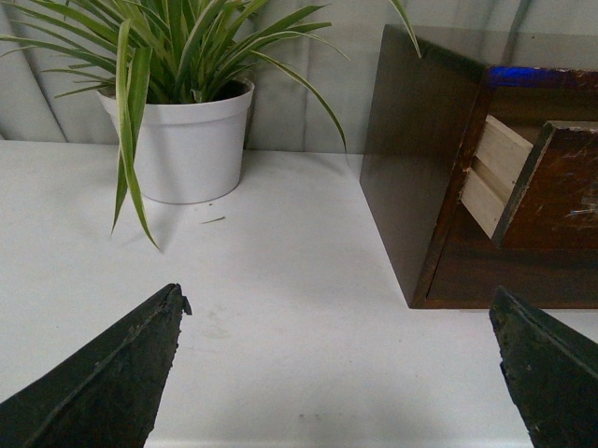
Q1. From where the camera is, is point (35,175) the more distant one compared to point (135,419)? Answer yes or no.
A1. Yes.

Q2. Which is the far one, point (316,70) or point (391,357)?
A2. Point (316,70).

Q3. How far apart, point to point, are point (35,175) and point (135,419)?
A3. Around 58.0 cm.

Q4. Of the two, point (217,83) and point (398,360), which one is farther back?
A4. Point (217,83).

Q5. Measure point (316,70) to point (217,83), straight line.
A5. Around 16.3 cm.

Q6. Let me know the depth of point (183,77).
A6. Around 40.6 cm.

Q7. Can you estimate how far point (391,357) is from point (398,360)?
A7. Around 0.6 cm.

